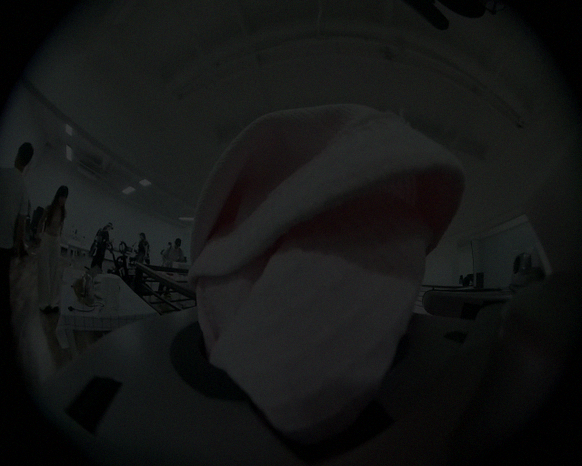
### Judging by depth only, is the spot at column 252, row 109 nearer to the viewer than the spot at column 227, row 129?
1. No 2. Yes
2

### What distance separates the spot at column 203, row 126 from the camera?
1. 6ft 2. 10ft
1

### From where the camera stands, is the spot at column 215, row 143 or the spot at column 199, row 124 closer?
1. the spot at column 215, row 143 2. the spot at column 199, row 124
2

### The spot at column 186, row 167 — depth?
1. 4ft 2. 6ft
2

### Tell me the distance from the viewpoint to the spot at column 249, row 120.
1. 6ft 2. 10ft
1

